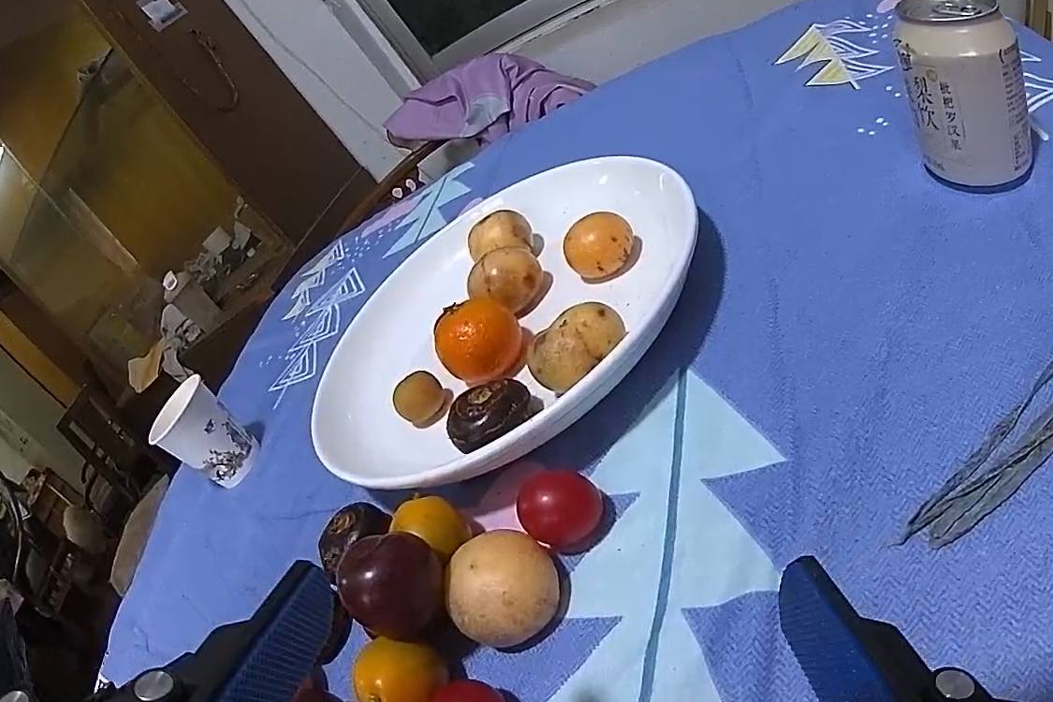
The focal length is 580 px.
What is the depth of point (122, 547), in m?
1.573
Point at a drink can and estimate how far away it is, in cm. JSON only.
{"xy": [957, 42], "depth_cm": 16.5}
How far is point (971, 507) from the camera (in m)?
0.144
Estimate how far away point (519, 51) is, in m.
1.226
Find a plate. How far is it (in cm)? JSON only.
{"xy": [364, 439], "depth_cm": 32.4}
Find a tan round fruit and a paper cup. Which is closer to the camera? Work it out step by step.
Tan round fruit: at (504, 578), depth ≈ 19.7 cm
Paper cup: at (197, 431), depth ≈ 40.0 cm
Compare the depths: 19.7 < 40.0
Closer to the camera: tan round fruit
